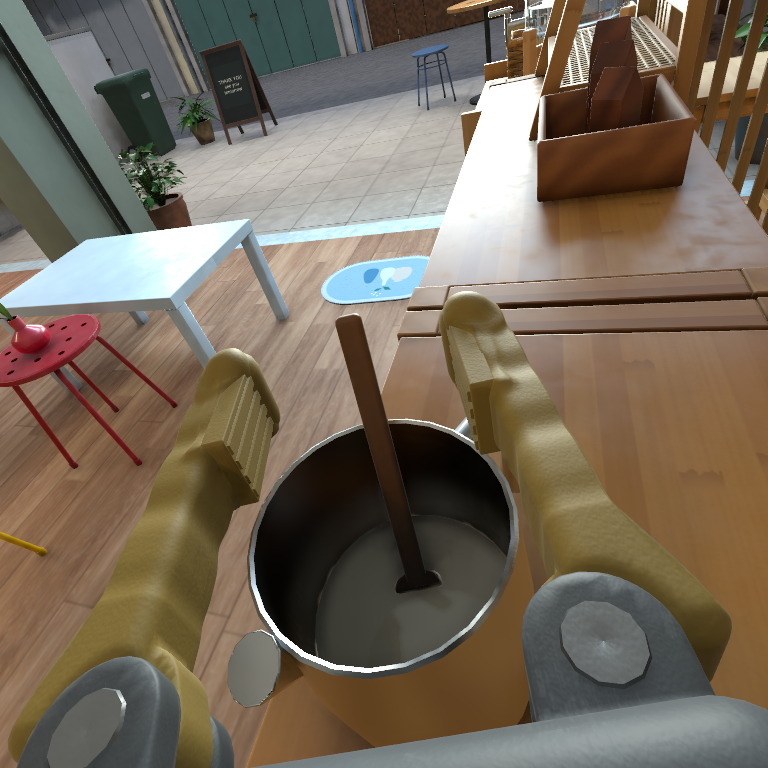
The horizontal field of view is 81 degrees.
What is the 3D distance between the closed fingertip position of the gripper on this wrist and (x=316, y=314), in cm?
198.9

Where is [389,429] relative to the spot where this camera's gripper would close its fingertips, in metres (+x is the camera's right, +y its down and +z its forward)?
(0.011, 0.020, 0.012)

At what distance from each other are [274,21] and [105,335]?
971.5 centimetres

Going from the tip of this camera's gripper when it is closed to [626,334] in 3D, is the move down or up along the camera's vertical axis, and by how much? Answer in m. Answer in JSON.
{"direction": "up", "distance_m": 0.027}

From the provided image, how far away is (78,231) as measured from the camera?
244.7cm

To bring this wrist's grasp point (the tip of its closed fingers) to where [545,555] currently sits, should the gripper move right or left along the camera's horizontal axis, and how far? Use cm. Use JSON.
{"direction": "right", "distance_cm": 3.5}

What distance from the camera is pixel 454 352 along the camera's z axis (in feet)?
0.37

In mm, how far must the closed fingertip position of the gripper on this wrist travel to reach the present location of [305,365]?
1702

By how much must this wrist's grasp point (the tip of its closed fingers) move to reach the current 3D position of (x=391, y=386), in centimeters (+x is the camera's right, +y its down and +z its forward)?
(1.4, 0.7, 17.6)

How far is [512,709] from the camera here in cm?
14.5

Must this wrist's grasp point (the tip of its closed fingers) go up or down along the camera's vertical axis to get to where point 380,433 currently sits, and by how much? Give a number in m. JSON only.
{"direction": "down", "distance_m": 0.021}

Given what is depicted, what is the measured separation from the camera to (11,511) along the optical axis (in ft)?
5.16

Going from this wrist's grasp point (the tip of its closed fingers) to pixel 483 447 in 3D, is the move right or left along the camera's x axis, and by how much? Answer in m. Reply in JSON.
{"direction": "right", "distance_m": 0.032}

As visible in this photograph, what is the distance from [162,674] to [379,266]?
90.06 inches

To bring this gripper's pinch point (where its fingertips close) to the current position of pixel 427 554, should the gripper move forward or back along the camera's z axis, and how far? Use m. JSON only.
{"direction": "forward", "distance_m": 0.048}

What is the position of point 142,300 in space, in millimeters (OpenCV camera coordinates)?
(-798, -276, 1484)

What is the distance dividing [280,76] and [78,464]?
398.10 inches

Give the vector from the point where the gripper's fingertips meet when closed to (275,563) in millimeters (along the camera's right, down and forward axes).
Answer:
(-26, 62, 7)

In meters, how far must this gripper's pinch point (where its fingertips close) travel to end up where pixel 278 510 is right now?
0.05

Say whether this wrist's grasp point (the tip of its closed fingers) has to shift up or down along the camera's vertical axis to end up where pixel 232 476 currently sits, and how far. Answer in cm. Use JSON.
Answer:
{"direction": "down", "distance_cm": 2.8}
